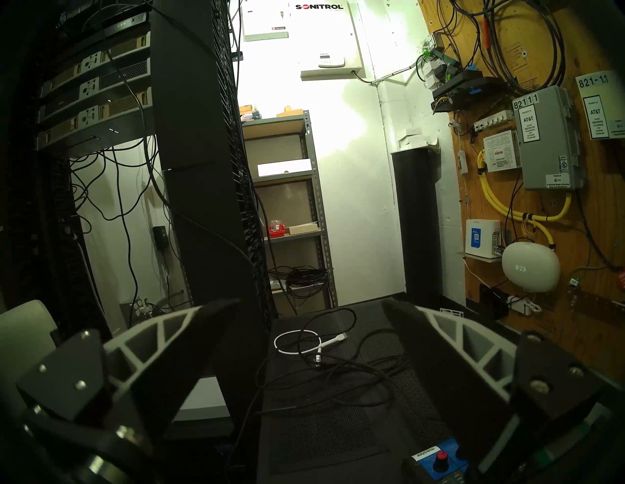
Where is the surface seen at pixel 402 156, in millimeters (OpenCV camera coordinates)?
(643, -588, 1608)

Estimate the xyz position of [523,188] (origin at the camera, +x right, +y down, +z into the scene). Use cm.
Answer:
(99.1, -24.4, 96.0)

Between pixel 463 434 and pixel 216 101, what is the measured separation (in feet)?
1.828

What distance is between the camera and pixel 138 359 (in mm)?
61

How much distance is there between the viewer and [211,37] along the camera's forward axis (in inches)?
16.33

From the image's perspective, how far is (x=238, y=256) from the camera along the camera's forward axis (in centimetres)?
48.6

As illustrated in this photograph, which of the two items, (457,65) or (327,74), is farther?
(327,74)

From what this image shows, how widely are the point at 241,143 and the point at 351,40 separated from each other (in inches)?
65.34

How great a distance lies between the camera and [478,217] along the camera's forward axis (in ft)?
4.254

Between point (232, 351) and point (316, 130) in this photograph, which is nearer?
point (232, 351)

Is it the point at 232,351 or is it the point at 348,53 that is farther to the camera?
the point at 348,53

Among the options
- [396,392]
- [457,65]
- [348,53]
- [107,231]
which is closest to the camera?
[396,392]

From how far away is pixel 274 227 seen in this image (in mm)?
1510

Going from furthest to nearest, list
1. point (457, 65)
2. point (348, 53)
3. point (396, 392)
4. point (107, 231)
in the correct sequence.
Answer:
point (348, 53), point (457, 65), point (107, 231), point (396, 392)

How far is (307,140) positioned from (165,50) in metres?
1.182

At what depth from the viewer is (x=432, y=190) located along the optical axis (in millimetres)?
1642

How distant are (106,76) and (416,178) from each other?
5.551ft

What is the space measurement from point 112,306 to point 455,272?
2.052 meters

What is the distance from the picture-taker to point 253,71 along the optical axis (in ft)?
5.289

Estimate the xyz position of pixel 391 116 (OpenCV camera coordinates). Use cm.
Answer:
(62.5, -95.2, 174.5)

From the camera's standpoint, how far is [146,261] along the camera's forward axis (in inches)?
54.94

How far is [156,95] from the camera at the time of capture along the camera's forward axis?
1.351 ft

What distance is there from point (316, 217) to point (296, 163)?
428 mm
